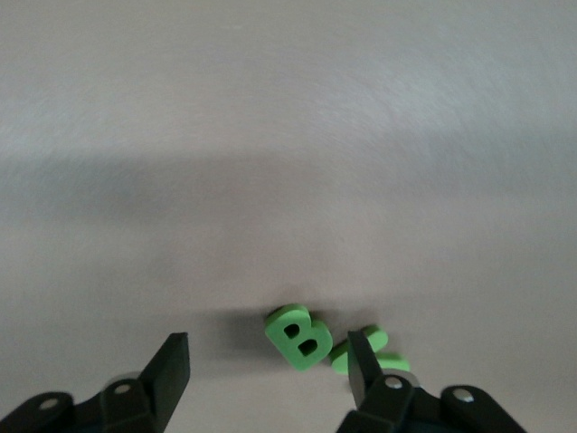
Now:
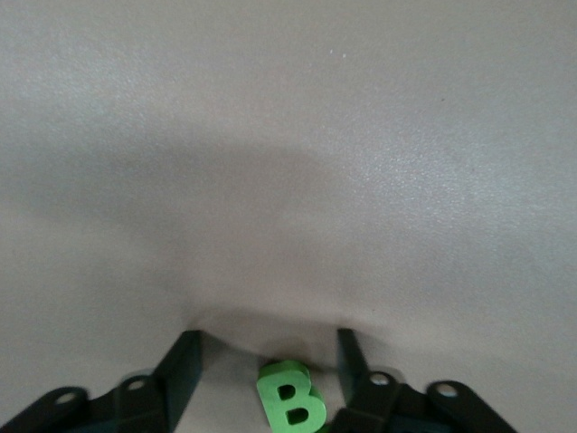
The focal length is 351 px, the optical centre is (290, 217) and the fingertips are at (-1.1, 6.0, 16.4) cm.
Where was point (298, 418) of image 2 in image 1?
[310, 349]
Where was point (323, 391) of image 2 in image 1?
[326, 320]
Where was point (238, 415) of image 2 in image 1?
[251, 356]
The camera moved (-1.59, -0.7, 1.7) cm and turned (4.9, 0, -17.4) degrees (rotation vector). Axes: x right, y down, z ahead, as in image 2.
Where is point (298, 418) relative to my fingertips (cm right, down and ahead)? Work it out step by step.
In image 1: (310, 349)
Lens distortion: small
Without the rotation = (310, 349) rotated by (-4.9, 0, 17.4) degrees = (264, 384)
Disparity in x = 264 - 298 = -34 px
Pixels from centre = 264 - 290 = -26 px
Depth = (focal length · move right - pixels from centre · move ahead) / disparity = (351 · (-1.59) - (-26) · 1.7) / (-34) = (-558.09 - (-44.2)) / (-34) = -513.89 / (-34) = 15.1 cm
Right of the camera = (x - centre x) · depth / focal length = (298 - 290) · 15.1 / 351 = 0.3 cm
Down from the camera = (y - centre y) · depth / focal length = (418 - 217) · 15.1 / 351 = 8.6 cm
Offset = (right, down, depth) - fingertips = (0.3, 8.6, 15.1) - (-1.1, 6.0, 16.4) = (1.4, 2.6, -1.3) cm
Would closing now pinch that exact spot? no
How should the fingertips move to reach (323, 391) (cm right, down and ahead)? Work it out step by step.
In image 1: (326, 320)
Lens distortion: small
Without the rotation = (326, 320) rotated by (-4.9, 0, 17.4) degrees = (289, 359)
Disparity in x = 289 - 323 = -34 px
Pixels from centre = 289 - 290 = -1 px
Depth = (focal length · move right - pixels from centre · move ahead) / disparity = (351 · (-1.59) - (-1) · 1.7) / (-34) = (-558.09 - (-1.7)) / (-34) = -556.39 / (-34) = 16.4 cm
Right of the camera = (x - centre x) · depth / focal length = (323 - 290) · 16.4 / 351 = 1.5 cm
Down from the camera = (y - centre y) · depth / focal length = (391 - 217) · 16.4 / 351 = 8.1 cm
Offset = (right, down, depth) - fingertips = (1.5, 8.1, 16.4) - (-1.1, 6.0, 16.4) = (2.6, 2.1, 0.0) cm
Would closing now pinch that exact spot? no
